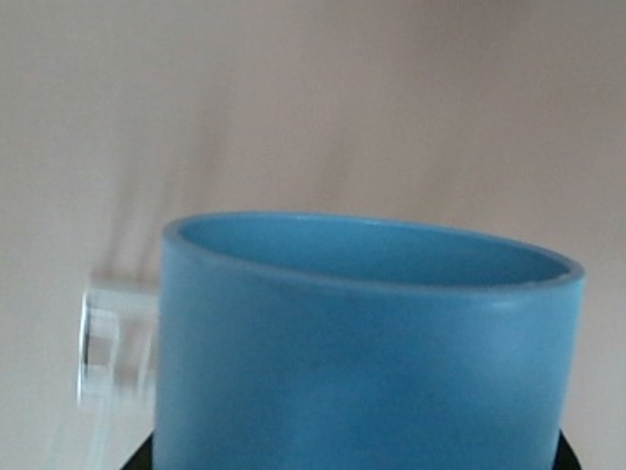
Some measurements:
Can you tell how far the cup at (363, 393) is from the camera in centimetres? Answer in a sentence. The cup at (363, 393) sits 9.4 centimetres from the camera.
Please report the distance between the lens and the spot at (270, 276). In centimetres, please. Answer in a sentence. In camera coordinates, the spot at (270, 276) has a depth of 9.5 centimetres.
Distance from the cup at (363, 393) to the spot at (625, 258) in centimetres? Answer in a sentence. Measured point to point, the spot at (625, 258) and the cup at (363, 393) are 50.2 centimetres apart.
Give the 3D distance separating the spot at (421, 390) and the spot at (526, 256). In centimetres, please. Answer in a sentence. The spot at (421, 390) and the spot at (526, 256) are 5.7 centimetres apart.
